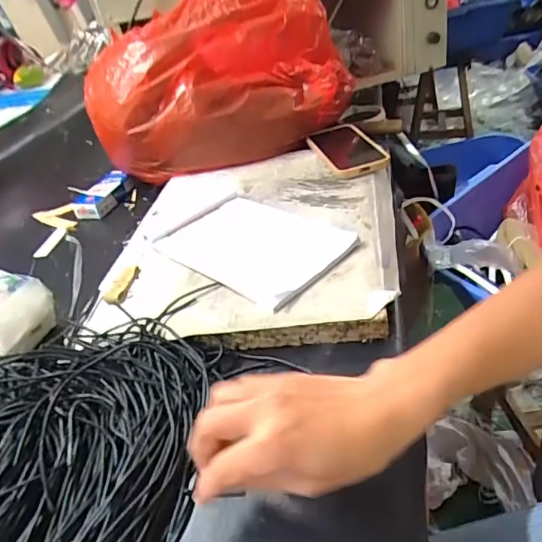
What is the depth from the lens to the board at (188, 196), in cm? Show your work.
Opposite edges: (99, 285), (399, 264)
Actual span across the line of sight ≈ 35.7 cm
Span in the image = sqrt((399 - 99)^2 + (285 - 264)^2) = 301 px
Focal length ≈ 490 px
Distance = focal length * actual span / span in the image = 490 * 35.7 / 301 = 58.1 cm
